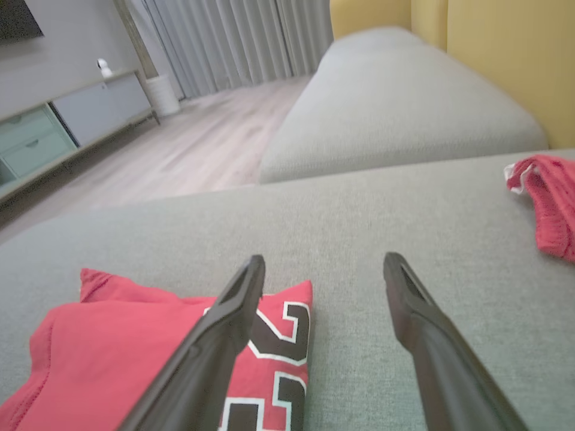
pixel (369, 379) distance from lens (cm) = 16
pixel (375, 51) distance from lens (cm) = 126
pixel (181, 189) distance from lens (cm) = 153
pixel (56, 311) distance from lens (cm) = 24
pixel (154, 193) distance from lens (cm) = 158
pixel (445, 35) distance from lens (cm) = 129
